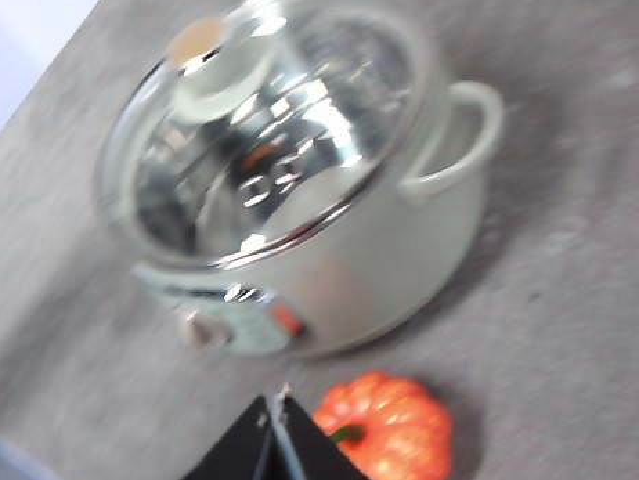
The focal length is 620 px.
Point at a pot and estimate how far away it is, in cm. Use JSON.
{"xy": [292, 179], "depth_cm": 50.5}
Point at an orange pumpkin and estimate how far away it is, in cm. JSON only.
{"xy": [383, 418], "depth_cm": 33.9}
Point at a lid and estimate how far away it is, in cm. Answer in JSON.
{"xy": [310, 119], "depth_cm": 48.4}
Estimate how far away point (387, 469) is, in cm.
32.5
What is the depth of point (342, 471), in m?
0.10
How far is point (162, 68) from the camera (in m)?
0.44
